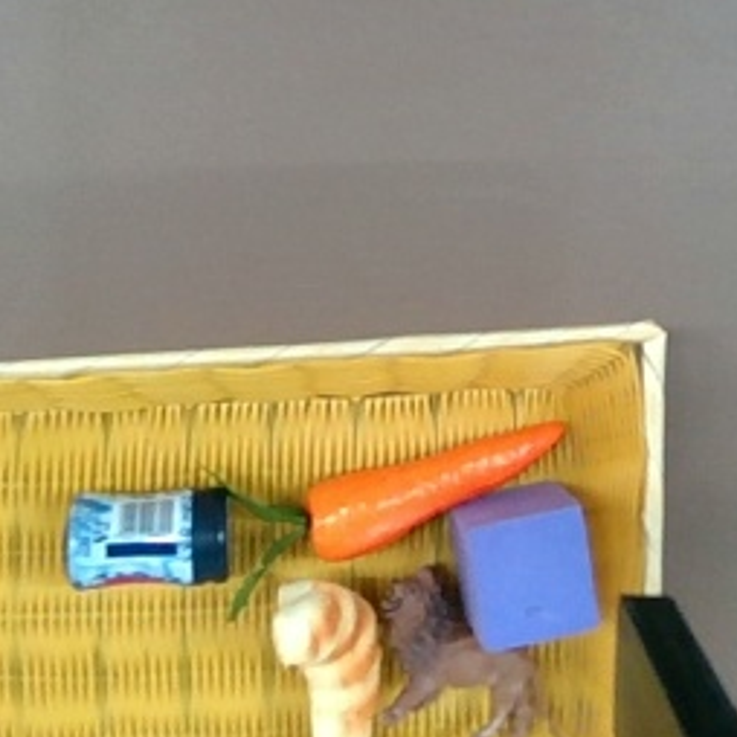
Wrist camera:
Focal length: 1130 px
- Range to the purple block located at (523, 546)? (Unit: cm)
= 55.3
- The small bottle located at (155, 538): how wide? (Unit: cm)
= 4.2
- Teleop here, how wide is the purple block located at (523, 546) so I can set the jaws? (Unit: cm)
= 6.5
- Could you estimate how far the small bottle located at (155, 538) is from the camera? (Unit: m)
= 0.547
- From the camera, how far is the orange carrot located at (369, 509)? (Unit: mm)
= 565
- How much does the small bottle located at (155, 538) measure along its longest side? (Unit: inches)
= 3.0
